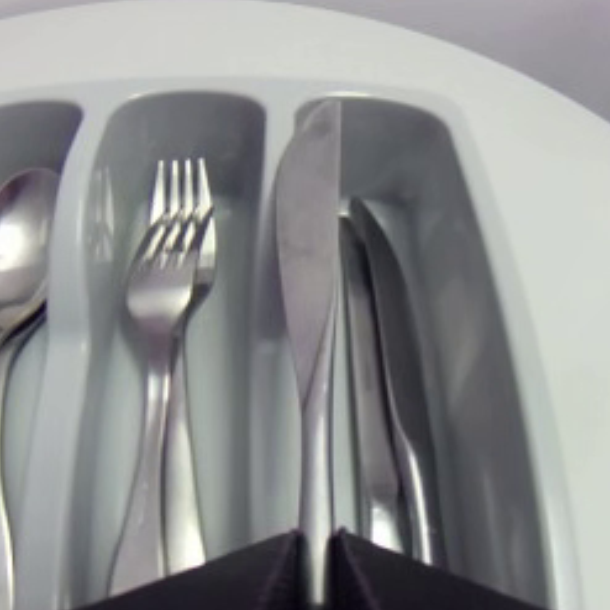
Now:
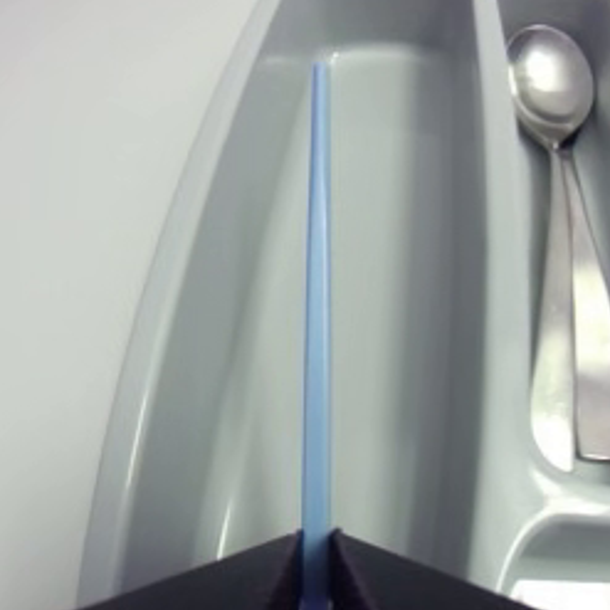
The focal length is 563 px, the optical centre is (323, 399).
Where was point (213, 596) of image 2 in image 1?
on the gripper
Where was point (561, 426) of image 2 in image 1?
out of view
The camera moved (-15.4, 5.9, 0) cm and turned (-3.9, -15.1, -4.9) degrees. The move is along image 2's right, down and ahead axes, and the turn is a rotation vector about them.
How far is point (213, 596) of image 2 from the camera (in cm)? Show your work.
Same point in image 1: it moves with the camera, so can't triangulate
Depth by eye ≈ 6.5 cm
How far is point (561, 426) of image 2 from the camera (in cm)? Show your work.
Same point in image 1: out of view, so can't triangulate
Depth by eye ≈ 15.7 cm
